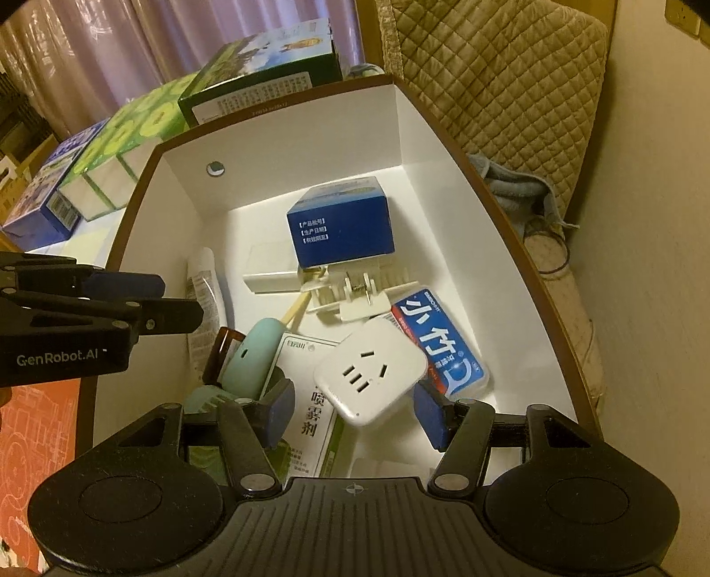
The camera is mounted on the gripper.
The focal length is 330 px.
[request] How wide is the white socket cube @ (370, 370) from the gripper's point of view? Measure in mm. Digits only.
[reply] 58
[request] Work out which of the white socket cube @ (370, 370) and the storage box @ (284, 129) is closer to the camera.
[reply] white socket cube
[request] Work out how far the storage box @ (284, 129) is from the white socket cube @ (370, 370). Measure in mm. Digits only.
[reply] 242
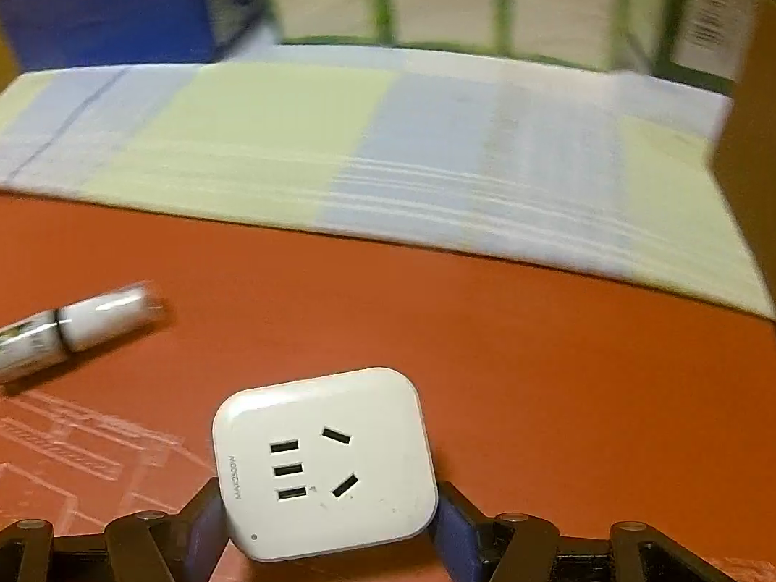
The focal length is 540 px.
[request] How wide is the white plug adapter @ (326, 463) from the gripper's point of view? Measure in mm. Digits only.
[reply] 49
